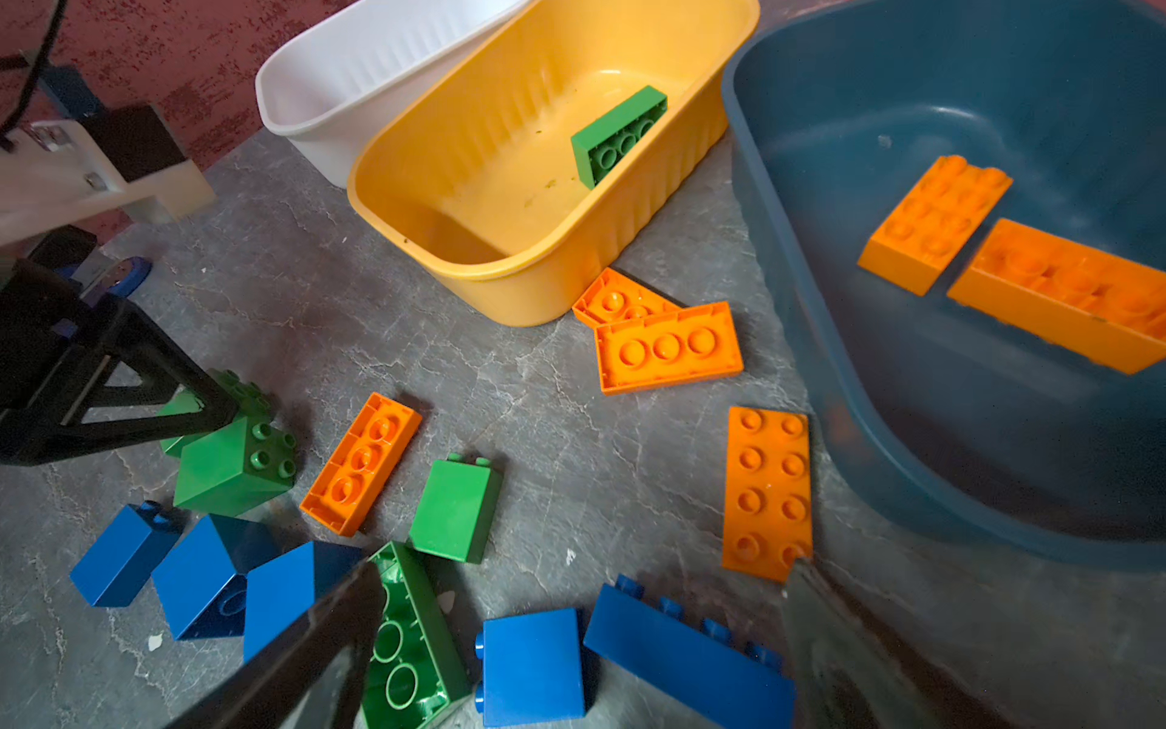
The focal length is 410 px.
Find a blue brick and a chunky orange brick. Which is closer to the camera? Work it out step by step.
Blue brick: pixel (738, 692), depth ≈ 12.4 cm
Chunky orange brick: pixel (925, 231), depth ≈ 18.9 cm
Depths: 12.4 < 18.9
Answer: blue brick
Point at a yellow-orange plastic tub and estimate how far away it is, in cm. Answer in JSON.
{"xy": [467, 186], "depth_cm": 30.8}
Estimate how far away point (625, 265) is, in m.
0.25
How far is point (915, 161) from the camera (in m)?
0.23
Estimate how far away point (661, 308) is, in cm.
21.9
